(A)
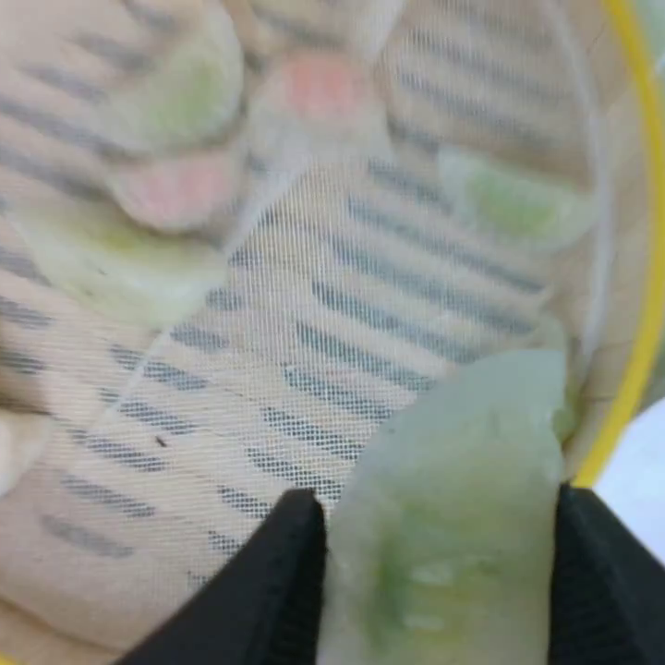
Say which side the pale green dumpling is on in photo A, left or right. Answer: left
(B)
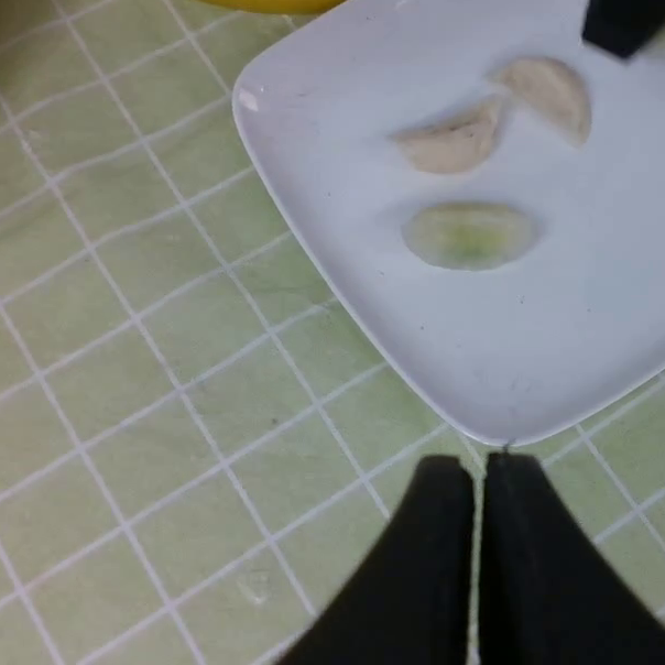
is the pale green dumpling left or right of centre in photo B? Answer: right
